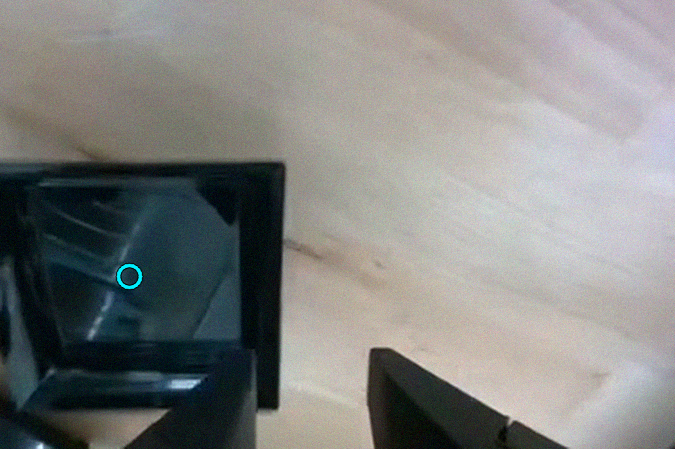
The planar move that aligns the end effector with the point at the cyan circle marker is 0.042 metres to the left and 0.012 metres up.
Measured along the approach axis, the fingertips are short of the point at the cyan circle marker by 0.026 metres.
